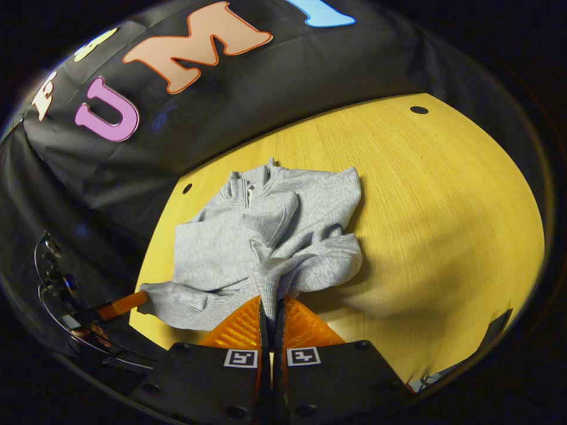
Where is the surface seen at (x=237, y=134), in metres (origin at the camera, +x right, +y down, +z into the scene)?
(-0.150, -0.296, 0.574)

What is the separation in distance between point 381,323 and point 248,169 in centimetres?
52.6

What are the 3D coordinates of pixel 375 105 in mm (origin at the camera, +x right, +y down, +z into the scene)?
(309, -397, 475)

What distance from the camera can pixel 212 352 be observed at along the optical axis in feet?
0.19

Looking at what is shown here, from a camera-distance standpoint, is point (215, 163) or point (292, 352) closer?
point (292, 352)

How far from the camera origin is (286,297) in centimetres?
13.3

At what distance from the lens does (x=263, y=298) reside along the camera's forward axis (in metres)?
0.12

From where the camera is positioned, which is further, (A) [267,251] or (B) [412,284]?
(A) [267,251]

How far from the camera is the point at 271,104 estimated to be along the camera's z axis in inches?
18.49

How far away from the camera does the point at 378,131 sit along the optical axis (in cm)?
40.2

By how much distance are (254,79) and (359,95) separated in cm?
33.0

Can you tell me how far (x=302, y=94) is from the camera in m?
0.44

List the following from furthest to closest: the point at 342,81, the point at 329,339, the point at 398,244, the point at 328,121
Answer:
the point at 328,121
the point at 342,81
the point at 398,244
the point at 329,339

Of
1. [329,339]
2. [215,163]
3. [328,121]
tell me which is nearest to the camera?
[329,339]

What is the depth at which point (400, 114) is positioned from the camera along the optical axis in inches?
15.87

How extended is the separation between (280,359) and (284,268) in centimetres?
8.8

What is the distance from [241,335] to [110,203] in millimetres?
895

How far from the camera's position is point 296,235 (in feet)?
0.95

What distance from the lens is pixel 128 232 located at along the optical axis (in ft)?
2.45

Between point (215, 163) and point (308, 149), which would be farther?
point (215, 163)

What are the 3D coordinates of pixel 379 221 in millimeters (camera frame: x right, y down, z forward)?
(155, 15, 278)

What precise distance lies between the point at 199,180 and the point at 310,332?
67.3 cm

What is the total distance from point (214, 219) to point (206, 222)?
20 mm
